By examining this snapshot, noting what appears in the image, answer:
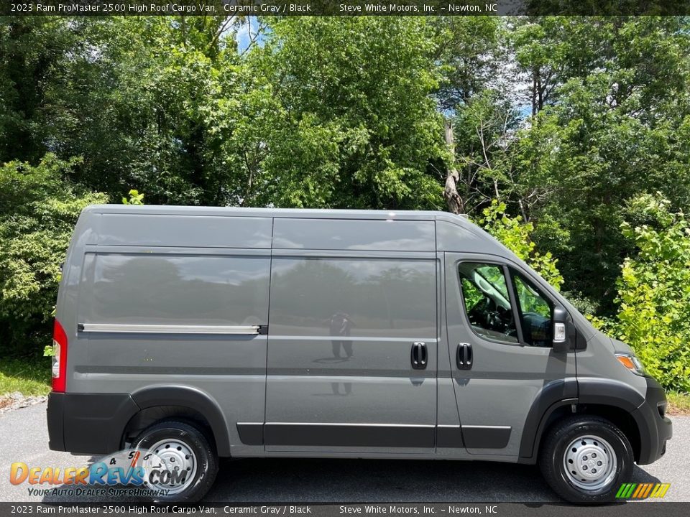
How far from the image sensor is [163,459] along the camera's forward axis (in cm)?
434

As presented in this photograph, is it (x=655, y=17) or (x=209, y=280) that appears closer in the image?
(x=209, y=280)

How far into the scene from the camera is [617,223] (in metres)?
16.6

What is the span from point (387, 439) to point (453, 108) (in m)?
20.4

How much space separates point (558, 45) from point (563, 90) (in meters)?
2.67

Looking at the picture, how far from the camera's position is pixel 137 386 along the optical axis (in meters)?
4.30

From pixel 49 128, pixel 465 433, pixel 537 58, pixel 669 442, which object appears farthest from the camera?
pixel 537 58

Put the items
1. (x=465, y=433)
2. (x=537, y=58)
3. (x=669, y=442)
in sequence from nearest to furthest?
(x=465, y=433)
(x=669, y=442)
(x=537, y=58)

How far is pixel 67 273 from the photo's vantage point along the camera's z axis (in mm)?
4355

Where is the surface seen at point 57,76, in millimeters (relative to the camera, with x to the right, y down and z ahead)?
(-6551, -4157, 12688)

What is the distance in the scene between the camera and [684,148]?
614 inches

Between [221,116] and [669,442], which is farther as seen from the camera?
[221,116]

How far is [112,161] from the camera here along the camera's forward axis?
14133mm

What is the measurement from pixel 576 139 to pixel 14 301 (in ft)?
49.5

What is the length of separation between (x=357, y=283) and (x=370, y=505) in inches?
70.0

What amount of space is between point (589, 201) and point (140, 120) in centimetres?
1340

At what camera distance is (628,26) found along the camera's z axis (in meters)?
16.5

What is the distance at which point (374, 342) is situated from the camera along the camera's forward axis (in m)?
4.29

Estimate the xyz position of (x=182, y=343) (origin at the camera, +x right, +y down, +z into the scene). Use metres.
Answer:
(-1.26, 0.66, 4.31)

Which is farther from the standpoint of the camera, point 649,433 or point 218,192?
point 218,192

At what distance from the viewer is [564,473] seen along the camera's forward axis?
4398mm

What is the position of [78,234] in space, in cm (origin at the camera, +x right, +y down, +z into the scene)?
(-213, -19, 445)

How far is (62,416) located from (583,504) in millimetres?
4116
